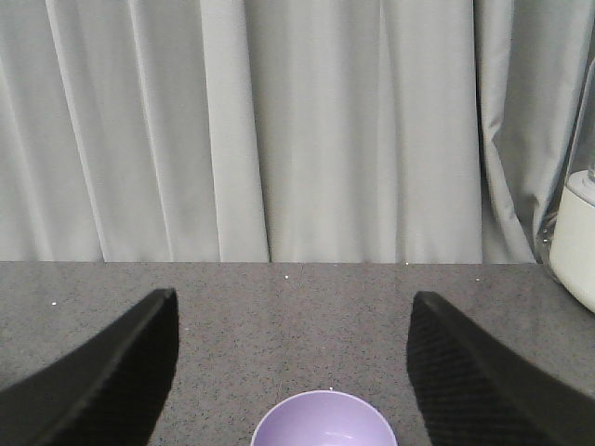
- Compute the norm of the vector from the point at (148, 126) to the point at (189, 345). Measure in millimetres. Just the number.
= 366
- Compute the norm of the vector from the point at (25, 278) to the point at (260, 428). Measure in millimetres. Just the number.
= 612
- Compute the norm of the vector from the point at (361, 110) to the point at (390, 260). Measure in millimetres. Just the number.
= 277
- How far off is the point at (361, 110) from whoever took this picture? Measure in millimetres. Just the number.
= 740
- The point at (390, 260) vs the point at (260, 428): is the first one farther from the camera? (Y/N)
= Y
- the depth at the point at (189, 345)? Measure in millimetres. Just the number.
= 645
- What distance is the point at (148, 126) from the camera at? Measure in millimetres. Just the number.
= 773
